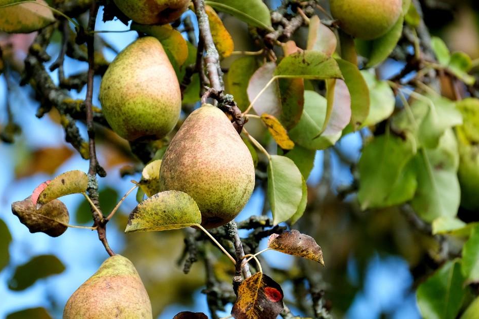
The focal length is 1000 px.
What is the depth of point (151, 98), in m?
0.798
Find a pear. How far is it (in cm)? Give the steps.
Location: (209, 165)
Edge pixels: (194, 111), (225, 221)
Size in the image = sqrt((225 - 194)^2 + (221 - 111)^2) = 114 px
Actual size: about 8.1 cm
Distance from the camera = focal length * actual size / size in the image = 1000 * 8.1 / 114 = 71.1 cm
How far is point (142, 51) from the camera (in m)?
0.839
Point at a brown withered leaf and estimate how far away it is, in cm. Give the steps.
Location: (296, 245)
Edge pixels: (270, 237), (322, 253)
Size in the image = sqrt((322 - 270)^2 + (253 - 237)^2) = 54 px
Actual size: about 3.9 cm
Distance from the camera = focal length * actual size / size in the image = 1000 * 3.9 / 54 = 72.2 cm
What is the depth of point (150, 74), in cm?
81.2
